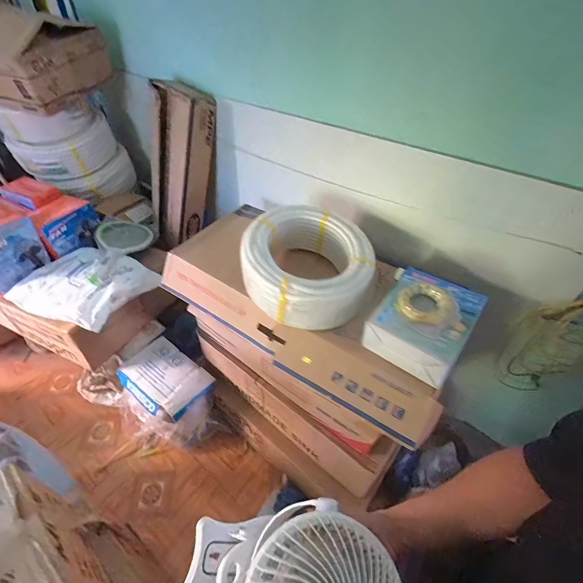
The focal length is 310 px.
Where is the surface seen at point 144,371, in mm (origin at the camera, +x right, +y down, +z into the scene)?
(-618, 338, 1321)

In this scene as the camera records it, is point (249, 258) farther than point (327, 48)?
No

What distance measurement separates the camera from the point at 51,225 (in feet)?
4.58

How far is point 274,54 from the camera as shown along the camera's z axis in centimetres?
117.0

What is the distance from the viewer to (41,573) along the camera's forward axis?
55.4 cm

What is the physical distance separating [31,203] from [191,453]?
136.9 centimetres

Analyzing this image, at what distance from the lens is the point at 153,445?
1.44 m

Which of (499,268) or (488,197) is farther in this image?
(499,268)

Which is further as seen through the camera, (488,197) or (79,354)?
(79,354)

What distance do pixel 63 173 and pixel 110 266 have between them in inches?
28.68

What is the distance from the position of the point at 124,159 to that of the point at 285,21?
1.24 meters

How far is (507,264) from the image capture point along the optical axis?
3.368ft

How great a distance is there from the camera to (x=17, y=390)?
1600 mm

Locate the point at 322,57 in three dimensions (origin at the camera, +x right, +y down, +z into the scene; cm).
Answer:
(10.1, -75.2, 100.9)

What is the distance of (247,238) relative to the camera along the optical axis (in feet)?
2.97

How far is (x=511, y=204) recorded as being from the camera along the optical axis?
0.84m

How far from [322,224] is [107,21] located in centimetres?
161.6

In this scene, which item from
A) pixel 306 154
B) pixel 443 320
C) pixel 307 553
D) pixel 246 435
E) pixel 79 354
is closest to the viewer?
pixel 307 553

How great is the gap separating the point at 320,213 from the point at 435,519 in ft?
2.69

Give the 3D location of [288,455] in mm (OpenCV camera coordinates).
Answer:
(-11, 640, 1223)

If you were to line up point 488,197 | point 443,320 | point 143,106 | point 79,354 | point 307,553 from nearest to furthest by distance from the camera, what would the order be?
point 307,553 → point 443,320 → point 488,197 → point 79,354 → point 143,106

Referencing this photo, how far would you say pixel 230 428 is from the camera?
1.45 meters

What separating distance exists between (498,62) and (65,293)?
57.13 inches
